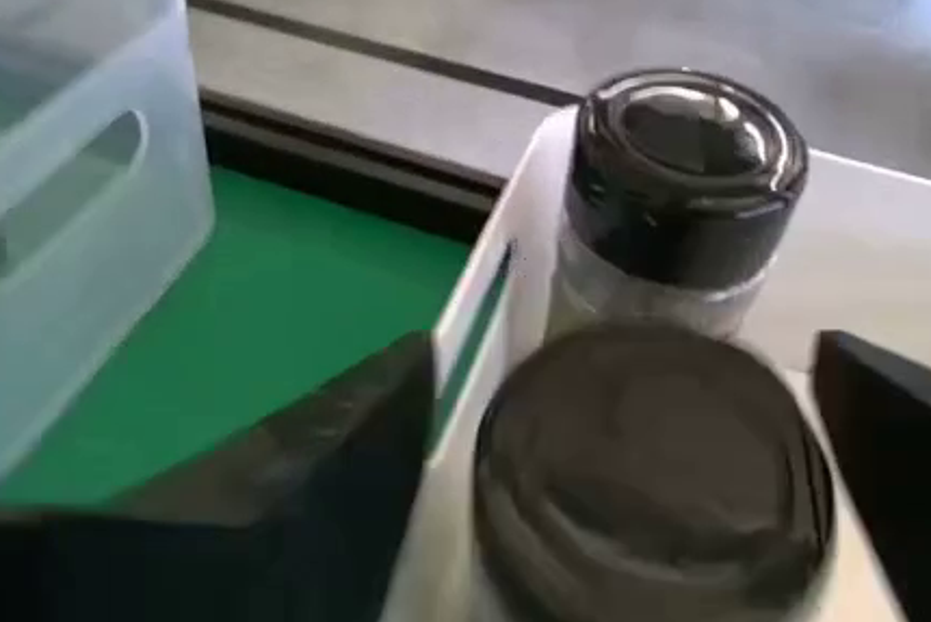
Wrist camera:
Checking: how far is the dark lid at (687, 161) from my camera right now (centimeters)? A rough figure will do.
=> 14 centimeters from the camera.
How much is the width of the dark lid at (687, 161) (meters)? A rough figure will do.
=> 0.05 meters
